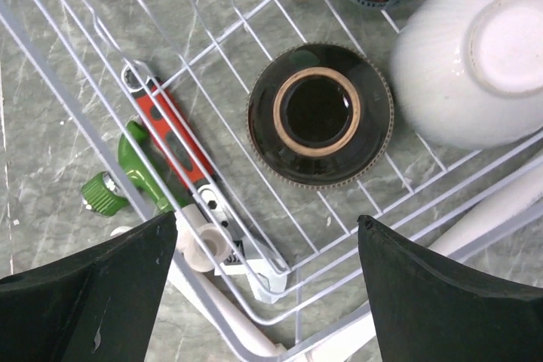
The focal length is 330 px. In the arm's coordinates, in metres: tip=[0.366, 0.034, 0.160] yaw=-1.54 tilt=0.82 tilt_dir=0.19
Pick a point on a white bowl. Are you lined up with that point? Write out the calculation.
White bowl: pixel (490, 56)
Where the gripper would land if it went straight down: (299, 189)
Error right in the picture ≈ 0.116 m
Error up in the picture ≈ 0.084 m
Picture right, in the arm's axes = (cos(yaw), sin(yaw)) = (cos(-1.54), sin(-1.54)) = (0.031, -1.000)
Picture up, in the arm's axes = (-sin(yaw), cos(yaw)) = (1.000, 0.031)
Move = error right · picture right + error up · picture up = 0.116 · (0.031, -1.000) + 0.084 · (1.000, 0.031) = (0.088, -0.113) m
Target = tip + move = (0.366, 0.034) + (0.088, -0.113) = (0.454, -0.079) m
Length of the move = √(0.088² + (-0.113)²) = 0.143 m
Lined up (within 0.02 m)? 0.143 ≥ 0.02, so no
